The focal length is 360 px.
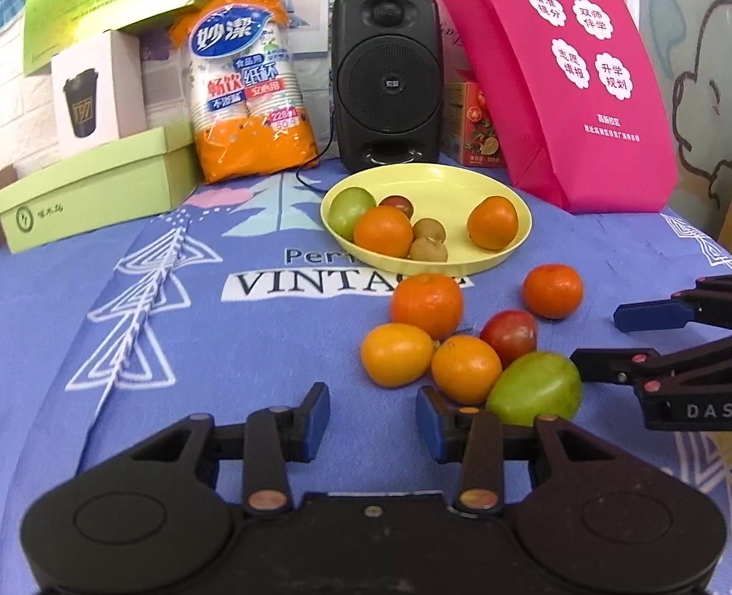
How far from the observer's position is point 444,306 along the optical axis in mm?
191

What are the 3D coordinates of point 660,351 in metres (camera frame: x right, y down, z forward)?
(0.204, 0.035, 0.188)

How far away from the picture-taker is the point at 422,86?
14.69 inches

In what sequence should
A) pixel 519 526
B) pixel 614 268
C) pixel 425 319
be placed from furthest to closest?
pixel 614 268
pixel 425 319
pixel 519 526

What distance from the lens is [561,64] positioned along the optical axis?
0.329 meters

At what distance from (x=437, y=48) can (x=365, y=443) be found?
1.377 feet

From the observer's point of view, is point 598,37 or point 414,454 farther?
point 598,37

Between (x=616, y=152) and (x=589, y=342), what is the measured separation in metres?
0.325

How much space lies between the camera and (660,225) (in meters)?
0.364

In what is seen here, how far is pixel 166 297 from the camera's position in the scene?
23.2 cm

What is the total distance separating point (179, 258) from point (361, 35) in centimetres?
31.2

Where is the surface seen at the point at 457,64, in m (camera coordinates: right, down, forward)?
(0.136, -0.352, 0.453)

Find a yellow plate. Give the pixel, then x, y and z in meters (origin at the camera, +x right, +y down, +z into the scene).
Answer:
[504, 248], at (0.114, -0.041, 0.284)

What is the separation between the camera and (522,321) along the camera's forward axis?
17.0 cm

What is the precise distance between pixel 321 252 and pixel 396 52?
0.264 meters

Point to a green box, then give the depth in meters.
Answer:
[96,195], 0.333 meters

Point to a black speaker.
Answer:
(387, 78)

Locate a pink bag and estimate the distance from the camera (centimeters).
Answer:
(581, 93), 34.1 centimeters

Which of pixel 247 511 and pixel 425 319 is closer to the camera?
pixel 247 511

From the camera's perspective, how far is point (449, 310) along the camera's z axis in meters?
0.192

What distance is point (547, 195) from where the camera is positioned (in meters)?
0.363
